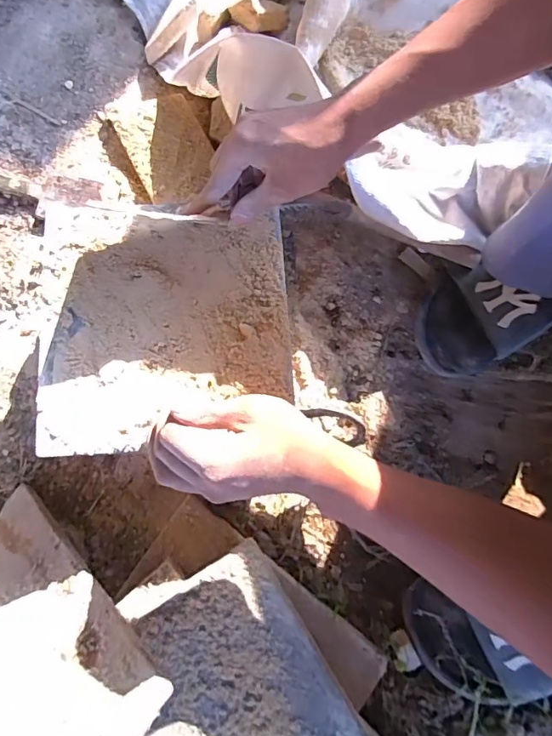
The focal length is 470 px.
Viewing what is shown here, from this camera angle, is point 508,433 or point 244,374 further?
point 508,433

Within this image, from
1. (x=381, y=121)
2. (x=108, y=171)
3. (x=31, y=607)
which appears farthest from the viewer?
(x=108, y=171)

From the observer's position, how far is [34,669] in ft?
1.55

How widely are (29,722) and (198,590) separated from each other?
0.560ft

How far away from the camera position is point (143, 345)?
42.8 centimetres

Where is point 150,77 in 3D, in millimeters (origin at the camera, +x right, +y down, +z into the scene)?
(-172, -401, 564)

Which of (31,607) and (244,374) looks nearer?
(244,374)

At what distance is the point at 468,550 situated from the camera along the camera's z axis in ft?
1.11

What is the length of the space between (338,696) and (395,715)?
83 millimetres

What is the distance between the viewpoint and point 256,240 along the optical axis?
43.9 centimetres

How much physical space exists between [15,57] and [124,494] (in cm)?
59.1

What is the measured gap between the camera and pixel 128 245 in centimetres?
42.6

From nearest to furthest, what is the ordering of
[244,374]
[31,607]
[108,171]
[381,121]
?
[381,121], [244,374], [31,607], [108,171]

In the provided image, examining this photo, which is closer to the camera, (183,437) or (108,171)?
(183,437)

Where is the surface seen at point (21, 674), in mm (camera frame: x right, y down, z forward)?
(-233, 262, 476)

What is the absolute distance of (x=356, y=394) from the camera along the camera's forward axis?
581 mm

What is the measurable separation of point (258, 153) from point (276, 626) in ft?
1.38

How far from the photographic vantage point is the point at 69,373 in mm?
421

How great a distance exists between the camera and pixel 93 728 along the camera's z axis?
0.45 meters

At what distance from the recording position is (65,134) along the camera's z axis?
550mm

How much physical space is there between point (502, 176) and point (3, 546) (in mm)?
640

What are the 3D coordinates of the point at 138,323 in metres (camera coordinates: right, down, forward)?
(-0.129, -0.046, 0.427)

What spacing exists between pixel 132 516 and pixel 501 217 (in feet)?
1.69
